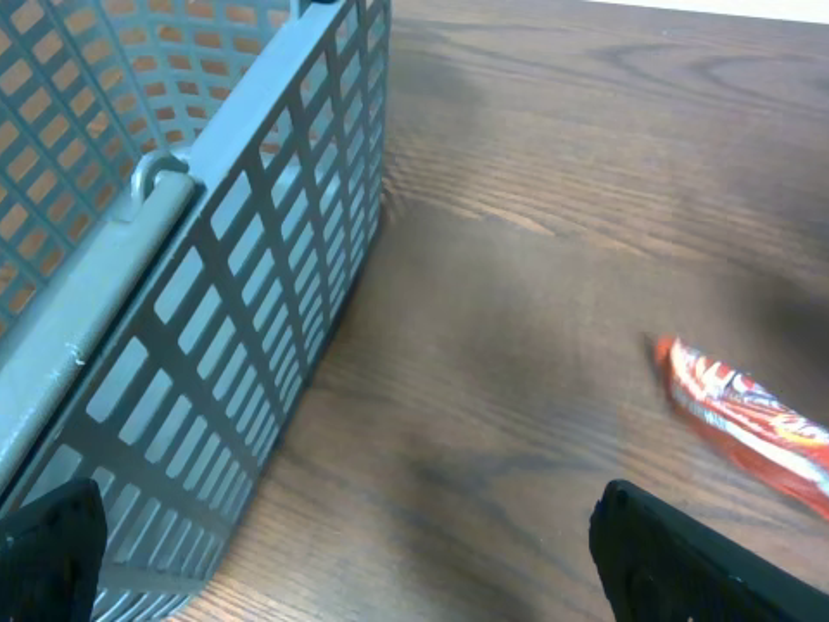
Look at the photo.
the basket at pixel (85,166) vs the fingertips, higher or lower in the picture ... higher
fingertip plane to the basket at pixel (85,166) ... 38.0cm
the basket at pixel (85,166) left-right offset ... left 20.7cm
